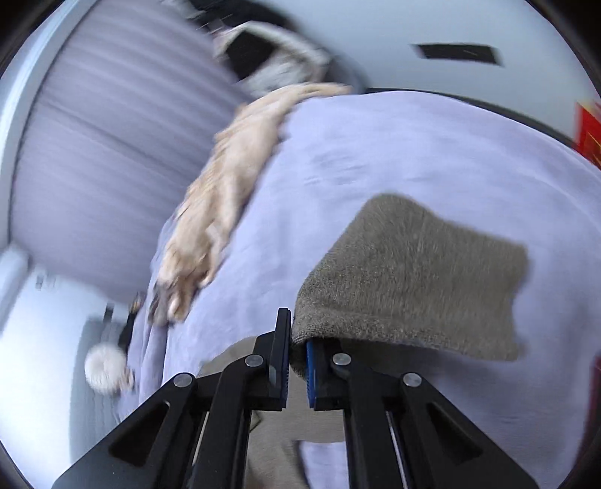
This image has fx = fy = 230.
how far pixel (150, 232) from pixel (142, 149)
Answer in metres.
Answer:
0.701 m.
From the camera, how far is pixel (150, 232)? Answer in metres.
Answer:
1.648 m.
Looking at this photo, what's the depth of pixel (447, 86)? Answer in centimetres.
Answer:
76.4 cm.
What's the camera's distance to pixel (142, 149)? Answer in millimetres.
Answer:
1267 mm.
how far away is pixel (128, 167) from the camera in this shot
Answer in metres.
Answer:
1.286 m.
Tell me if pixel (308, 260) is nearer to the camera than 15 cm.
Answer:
No.
